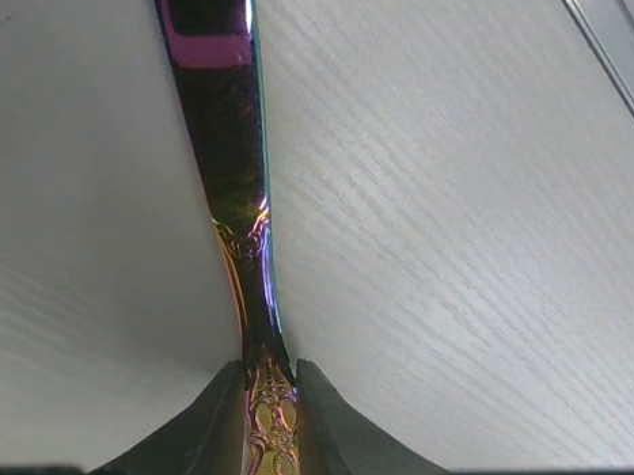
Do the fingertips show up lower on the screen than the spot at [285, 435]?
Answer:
No.
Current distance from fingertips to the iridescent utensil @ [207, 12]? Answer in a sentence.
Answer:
I estimate 9.0 centimetres.
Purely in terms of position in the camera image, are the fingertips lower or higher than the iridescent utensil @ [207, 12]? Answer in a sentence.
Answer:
The fingertips are lower in the camera image.
